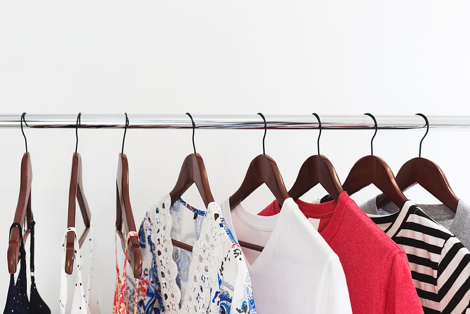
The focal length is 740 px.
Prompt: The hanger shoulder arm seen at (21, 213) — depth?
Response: Somewhere near 99.4 centimetres.

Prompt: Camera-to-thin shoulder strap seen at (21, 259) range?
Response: Around 101.9 centimetres.

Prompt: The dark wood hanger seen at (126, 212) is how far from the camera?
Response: 103.3 centimetres.

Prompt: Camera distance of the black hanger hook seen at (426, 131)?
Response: That's 117.0 centimetres.

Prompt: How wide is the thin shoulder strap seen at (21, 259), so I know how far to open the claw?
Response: Close to 0.9 centimetres.

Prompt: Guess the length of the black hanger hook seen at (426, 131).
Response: It comes to about 6.5 centimetres.

